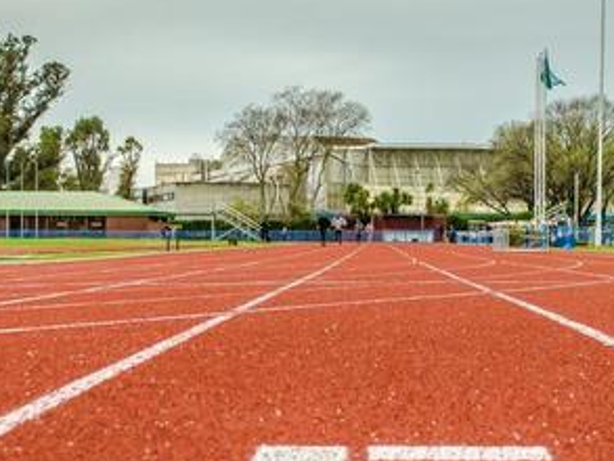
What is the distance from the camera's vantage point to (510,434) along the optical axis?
3.10m

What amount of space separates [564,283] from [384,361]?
25.6 feet

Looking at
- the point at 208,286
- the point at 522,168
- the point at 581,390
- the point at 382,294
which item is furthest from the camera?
the point at 522,168

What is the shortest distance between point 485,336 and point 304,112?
68684 millimetres

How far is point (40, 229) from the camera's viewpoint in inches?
3045

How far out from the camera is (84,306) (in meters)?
8.96

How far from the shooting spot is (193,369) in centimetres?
472

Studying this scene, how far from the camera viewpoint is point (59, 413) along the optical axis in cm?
367

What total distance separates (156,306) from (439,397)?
5392 millimetres

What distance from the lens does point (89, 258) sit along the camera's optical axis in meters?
27.5

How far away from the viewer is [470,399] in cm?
379

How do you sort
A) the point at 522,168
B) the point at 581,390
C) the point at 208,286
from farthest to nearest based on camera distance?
the point at 522,168 → the point at 208,286 → the point at 581,390

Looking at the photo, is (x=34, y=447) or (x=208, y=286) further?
(x=208, y=286)

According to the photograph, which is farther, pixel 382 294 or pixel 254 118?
pixel 254 118

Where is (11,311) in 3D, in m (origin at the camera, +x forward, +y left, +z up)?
(8.63, 2.79, -0.78)

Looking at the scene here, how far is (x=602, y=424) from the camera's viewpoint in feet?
10.6

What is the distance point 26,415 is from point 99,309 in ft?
16.7

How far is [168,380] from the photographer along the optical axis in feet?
14.5

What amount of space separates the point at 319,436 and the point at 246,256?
89.0 ft

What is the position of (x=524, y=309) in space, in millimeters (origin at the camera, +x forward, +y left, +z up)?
(8043, -2080, -748)

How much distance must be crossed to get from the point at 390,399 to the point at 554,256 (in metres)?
24.8

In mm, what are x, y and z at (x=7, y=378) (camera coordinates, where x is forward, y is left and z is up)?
(4606, 1519, -763)
